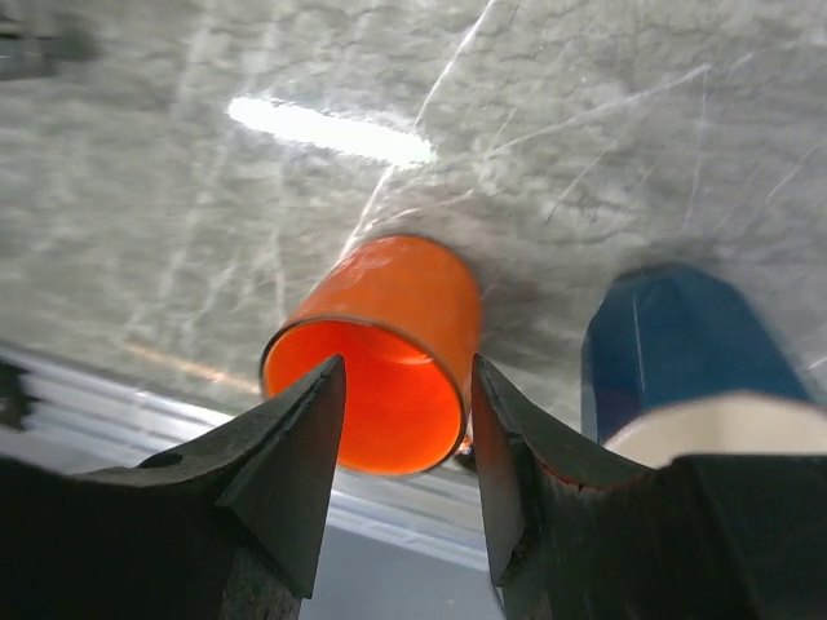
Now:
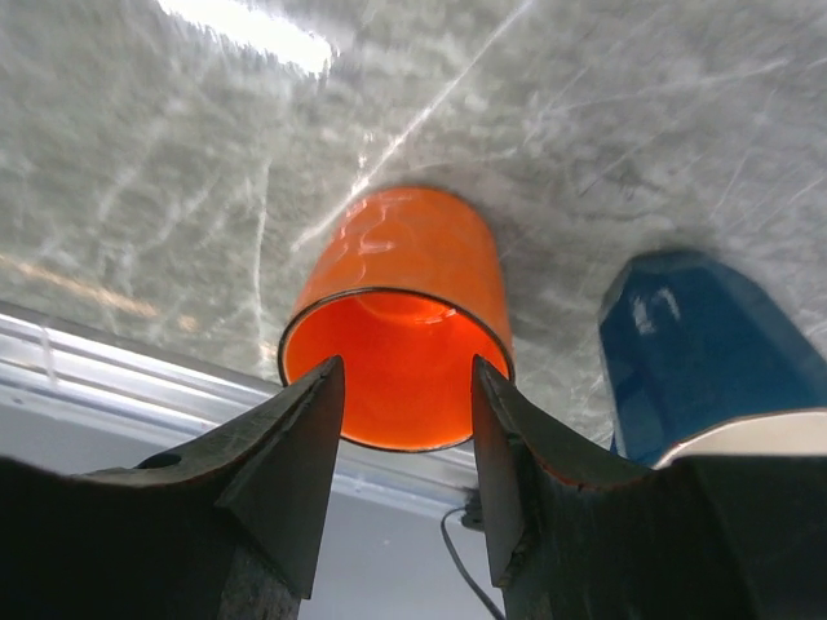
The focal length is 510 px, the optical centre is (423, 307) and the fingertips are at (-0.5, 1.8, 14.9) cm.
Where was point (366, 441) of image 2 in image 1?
[358, 465]
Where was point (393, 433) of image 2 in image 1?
[382, 458]
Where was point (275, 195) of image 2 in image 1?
[286, 259]
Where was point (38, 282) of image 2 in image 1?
[128, 352]
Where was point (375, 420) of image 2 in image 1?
[364, 445]
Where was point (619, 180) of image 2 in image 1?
[578, 204]
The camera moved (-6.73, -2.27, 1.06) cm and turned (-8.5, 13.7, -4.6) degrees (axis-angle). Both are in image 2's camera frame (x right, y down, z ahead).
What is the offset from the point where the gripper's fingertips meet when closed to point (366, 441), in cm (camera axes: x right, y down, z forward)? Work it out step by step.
In image 1: (358, 465)
Lens distortion: small
Corrected for the turn = (358, 465) rotated by (8.5, -13.7, 4.6) degrees = (222, 381)
Parallax in x = 222 - 366 = -144 px
Pixels from centre = 222 - 423 = -201 px
Depth = (focal length * move right - pixels from centre * move ahead) / parallax = (510 * (-6.73) - (-201) * 1.06) / (-144) = (-3432.3 - (-213.06)) / (-144) = -3219.24 / (-144) = 22.4 cm
Right of the camera = (x - centre x) * depth / focal length = (366 - 423) * 22.4 / 510 = -2.5 cm
Down from the camera = (y - centre y) * depth / focal length = (441 - 307) * 22.4 / 510 = 5.9 cm
Offset = (right, down, depth) - fingertips = (-2.5, 5.9, 22.4) - (-0.5, 1.8, 14.9) = (-2.0, 4.1, 7.5) cm
If I closed now, would that point be between the fingertips? no
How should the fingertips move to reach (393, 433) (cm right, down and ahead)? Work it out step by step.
In image 1: (382, 458)
Lens distortion: small
Corrected for the turn = (382, 458) rotated by (8.5, -13.7, 4.6) degrees = (248, 375)
Parallax in x = 248 - 393 = -145 px
Pixels from centre = 248 - 423 = -175 px
Depth = (focal length * move right - pixels from centre * move ahead) / parallax = (510 * (-6.73) - (-175) * 1.06) / (-145) = (-3432.3 - (-185.5)) / (-145) = -3246.8 / (-145) = 22.4 cm
Right of the camera = (x - centre x) * depth / focal length = (393 - 423) * 22.4 / 510 = -1.3 cm
Down from the camera = (y - centre y) * depth / focal length = (433 - 307) * 22.4 / 510 = 5.5 cm
Offset = (right, down, depth) - fingertips = (-1.3, 5.5, 22.4) - (-0.5, 1.8, 14.9) = (-0.8, 3.7, 7.5) cm
If I closed now, would that point be between the fingertips? no
